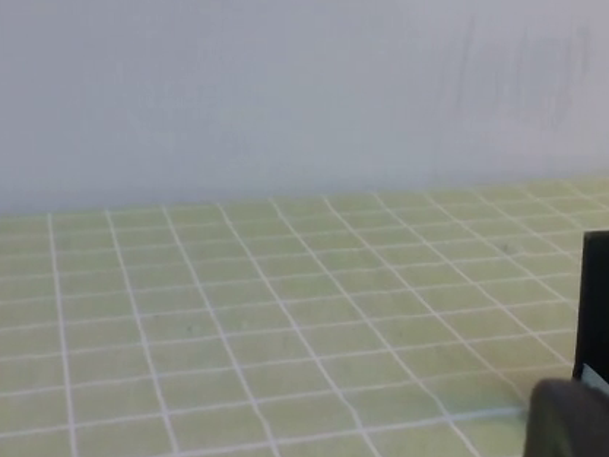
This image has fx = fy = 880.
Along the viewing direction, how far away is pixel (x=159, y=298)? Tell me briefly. 59.7 cm from the camera.
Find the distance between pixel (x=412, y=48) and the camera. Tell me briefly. I'd estimate 81.9 cm.
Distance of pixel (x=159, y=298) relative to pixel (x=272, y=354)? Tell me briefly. 10.7 cm or so.
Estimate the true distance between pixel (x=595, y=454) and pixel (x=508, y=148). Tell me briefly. Estimated: 82.5 cm.
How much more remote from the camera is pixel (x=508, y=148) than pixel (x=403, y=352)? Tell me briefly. It's 35.3 cm deeper.
